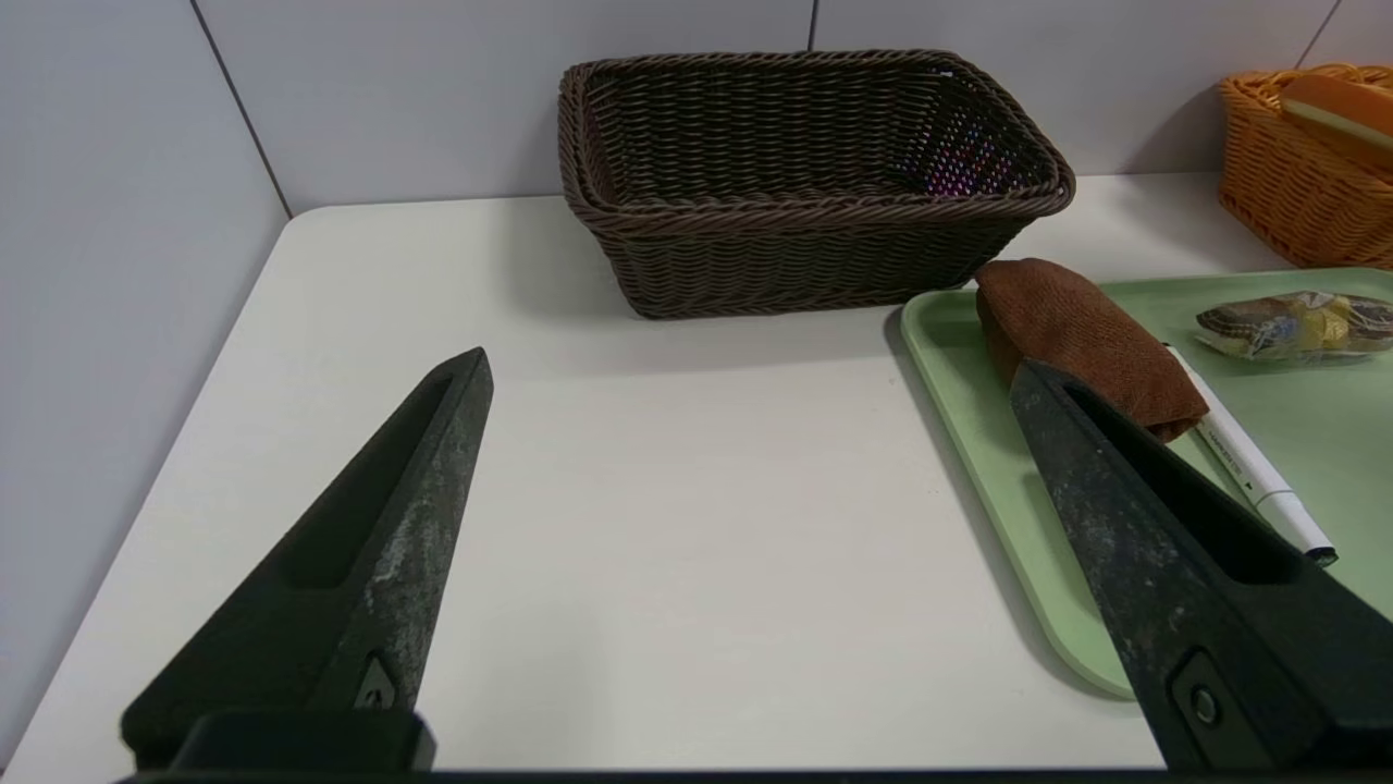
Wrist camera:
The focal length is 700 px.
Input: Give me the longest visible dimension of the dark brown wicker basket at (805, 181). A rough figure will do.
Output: 12 in.
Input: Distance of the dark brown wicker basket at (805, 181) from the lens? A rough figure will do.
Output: 22 in.
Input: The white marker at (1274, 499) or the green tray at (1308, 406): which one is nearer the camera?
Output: The white marker.
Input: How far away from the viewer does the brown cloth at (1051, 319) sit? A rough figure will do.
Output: 15 in.
